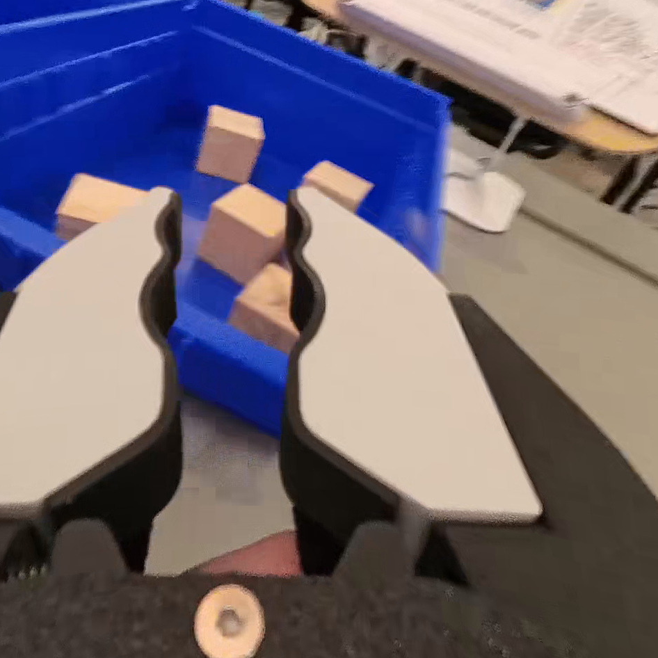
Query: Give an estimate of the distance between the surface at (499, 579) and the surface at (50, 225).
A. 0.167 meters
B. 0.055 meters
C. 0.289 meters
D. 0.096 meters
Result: C
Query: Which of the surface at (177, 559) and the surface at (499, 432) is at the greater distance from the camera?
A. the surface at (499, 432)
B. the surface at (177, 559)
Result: B
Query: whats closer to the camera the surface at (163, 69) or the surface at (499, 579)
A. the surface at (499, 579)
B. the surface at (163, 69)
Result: A
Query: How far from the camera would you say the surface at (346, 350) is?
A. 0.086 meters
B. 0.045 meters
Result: A
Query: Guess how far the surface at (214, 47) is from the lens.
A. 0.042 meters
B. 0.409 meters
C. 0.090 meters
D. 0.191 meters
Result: B
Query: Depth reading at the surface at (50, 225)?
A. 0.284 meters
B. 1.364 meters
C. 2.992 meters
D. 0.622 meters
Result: A
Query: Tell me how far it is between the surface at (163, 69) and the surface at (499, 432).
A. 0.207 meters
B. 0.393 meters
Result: B
